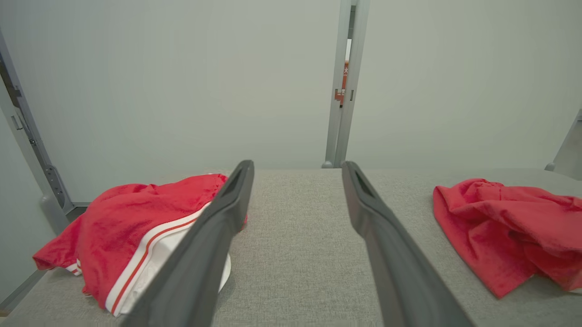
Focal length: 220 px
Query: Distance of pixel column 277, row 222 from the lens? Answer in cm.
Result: 32.5 centimeters.
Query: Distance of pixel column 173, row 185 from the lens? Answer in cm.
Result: 34.5 centimeters.
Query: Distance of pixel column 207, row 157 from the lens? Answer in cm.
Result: 77.4 centimeters.
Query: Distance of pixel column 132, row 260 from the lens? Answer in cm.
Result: 23.6 centimeters.
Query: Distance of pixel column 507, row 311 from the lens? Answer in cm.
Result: 21.8 centimeters.
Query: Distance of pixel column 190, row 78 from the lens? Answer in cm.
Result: 66.5 centimeters.
